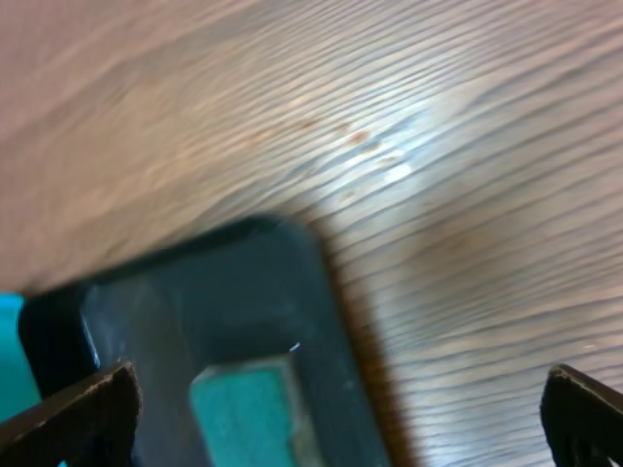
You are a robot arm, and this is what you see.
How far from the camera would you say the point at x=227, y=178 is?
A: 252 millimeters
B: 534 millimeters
A: 252 millimeters
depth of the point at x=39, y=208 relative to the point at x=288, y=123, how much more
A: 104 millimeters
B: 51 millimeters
B: 51 millimeters
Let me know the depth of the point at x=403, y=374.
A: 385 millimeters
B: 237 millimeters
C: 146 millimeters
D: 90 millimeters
B: 237 millimeters
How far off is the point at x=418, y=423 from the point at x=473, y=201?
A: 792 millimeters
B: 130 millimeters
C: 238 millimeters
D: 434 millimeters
B: 130 millimeters
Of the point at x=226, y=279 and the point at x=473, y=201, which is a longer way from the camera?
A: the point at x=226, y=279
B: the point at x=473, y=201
A: the point at x=226, y=279
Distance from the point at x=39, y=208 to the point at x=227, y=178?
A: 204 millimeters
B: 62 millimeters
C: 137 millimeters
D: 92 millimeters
C: 137 millimeters
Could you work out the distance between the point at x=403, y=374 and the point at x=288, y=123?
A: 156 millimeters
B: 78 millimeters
A: 156 millimeters
